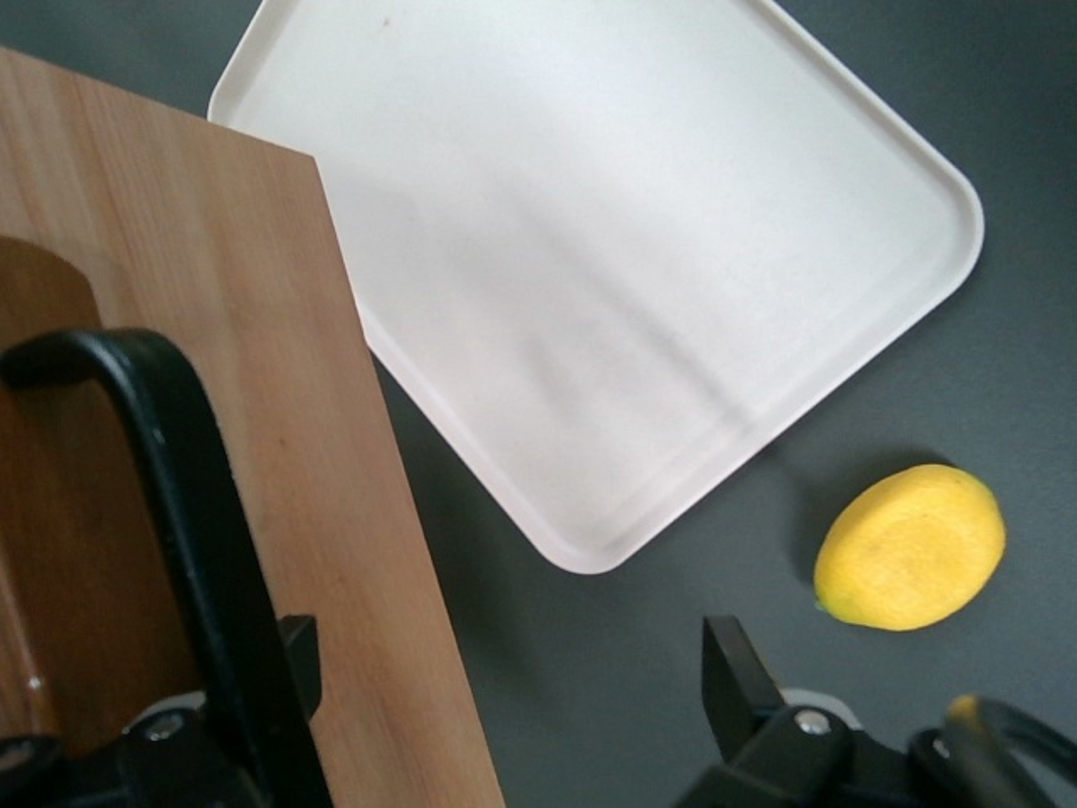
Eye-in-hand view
What's the overall length of the lemon? -> 3.3 inches
Compute the depth of the handle in camera coordinates. -> 4.0 inches
Now find how far the handle at (177, 489) is from the lemon at (909, 547). -> 10.8 inches
Give me the range from the camera to the lemon. -> 10.7 inches
